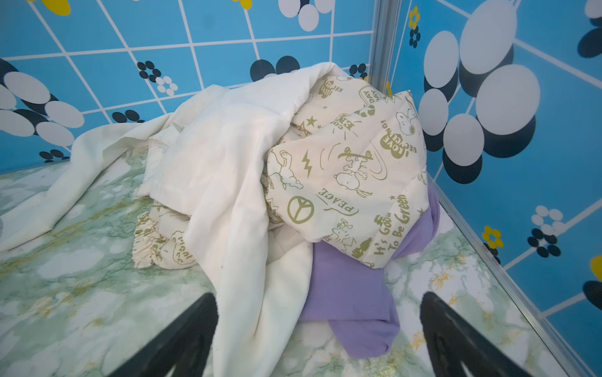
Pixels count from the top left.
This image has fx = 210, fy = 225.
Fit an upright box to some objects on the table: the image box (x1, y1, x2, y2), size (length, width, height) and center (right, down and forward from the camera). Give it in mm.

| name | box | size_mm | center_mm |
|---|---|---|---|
| beige printed cloth | [262, 76, 429, 268] | [223, 184, 124] | [70, -19, 286] |

